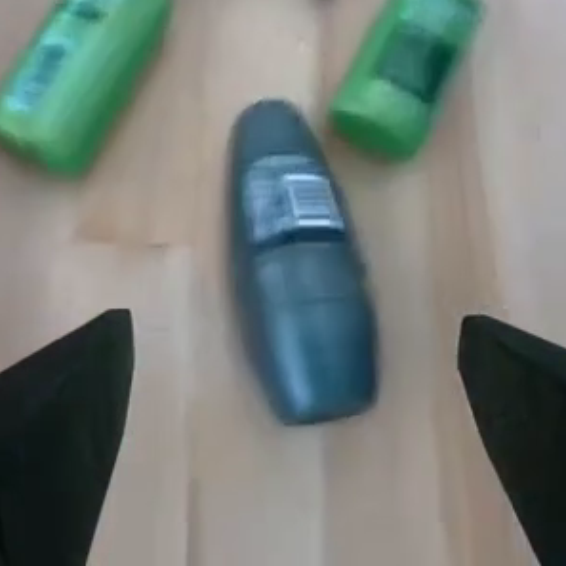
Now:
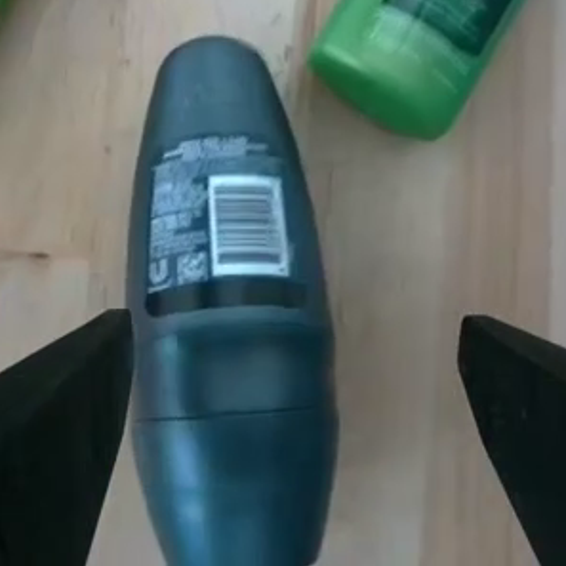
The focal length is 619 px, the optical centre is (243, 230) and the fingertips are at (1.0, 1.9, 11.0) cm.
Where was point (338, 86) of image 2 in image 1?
[347, 129]
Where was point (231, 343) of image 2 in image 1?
[311, 261]
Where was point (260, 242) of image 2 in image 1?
[320, 209]
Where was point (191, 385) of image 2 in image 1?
[288, 289]
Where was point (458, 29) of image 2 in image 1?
[418, 89]
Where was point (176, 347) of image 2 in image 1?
[276, 269]
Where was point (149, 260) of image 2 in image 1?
[251, 224]
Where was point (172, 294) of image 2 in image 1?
[271, 239]
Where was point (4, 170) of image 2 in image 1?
[132, 193]
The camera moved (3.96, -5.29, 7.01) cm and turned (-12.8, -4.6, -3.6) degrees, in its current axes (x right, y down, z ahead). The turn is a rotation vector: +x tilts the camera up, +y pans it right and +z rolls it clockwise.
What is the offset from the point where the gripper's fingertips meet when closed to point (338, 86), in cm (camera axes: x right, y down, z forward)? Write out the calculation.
In image 1: (347, 129)
Lens distortion: small
Corrected for the turn = (347, 129) rotated by (12.8, 4.6, 3.6) degrees = (419, -15)
Shift in y = -15 - 86 = -101 px
Pixels from centre = -15 - 230 = -245 px
Depth = (focal length * move down - pixels from centre * move ahead) / shift = (619 * (-5.29) - (-245) * 7.01) / (-101) = (-3274.51 - (-1717.45)) / (-101) = -1557.06 / (-101) = 15.4 cm
Right of the camera = (x - centre x) * depth / focal length = (338 - 243) * 15.4 / 619 = 2.4 cm
Down from the camera = (y - centre y) * depth / focal length = (86 - 230) * 15.4 / 619 = -3.6 cm
From the fingertips = (right, down, depth) - fingertips = (2.4, -3.6, 15.4) - (1.0, 1.9, 11.0) = (1.4, -5.5, 4.4) cm
Between the fingers? no
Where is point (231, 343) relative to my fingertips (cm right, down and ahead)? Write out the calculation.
In image 1: (311, 261)
Lens distortion: small
Corrected for the turn = (311, 261) rotated by (12.8, 4.6, 3.6) degrees = (366, 127)
Shift in y = 127 - 343 = -216 px
Pixels from centre = 127 - 230 = -103 px
Depth = (focal length * move down - pixels from centre * move ahead) / shift = (619 * (-5.29) - (-103) * 7.01) / (-216) = (-3274.51 - (-722.03)) / (-216) = -2552.48 / (-216) = 11.8 cm
Right of the camera = (x - centre x) * depth / focal length = (231 - 243) * 11.8 / 619 = -0.2 cm
Down from the camera = (y - centre y) * depth / focal length = (343 - 230) * 11.8 / 619 = 2.2 cm
From the fingertips = (right, down, depth) - fingertips = (-0.2, 2.2, 11.8) - (1.0, 1.9, 11.0) = (-1.2, 0.3, 0.8) cm
Between the fingers? maybe
